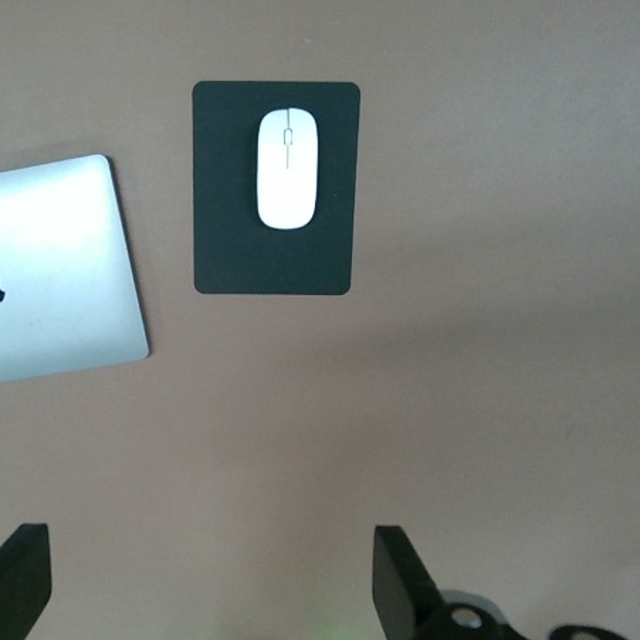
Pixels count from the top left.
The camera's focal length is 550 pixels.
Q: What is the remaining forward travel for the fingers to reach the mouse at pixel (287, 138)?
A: 38.3 centimetres.
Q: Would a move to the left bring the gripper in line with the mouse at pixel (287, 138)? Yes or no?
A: No.
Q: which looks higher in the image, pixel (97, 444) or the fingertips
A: Pixel (97, 444).
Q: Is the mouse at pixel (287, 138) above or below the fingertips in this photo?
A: Above.
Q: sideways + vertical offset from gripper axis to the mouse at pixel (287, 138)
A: 4.9 centimetres right, 22.9 centimetres up.
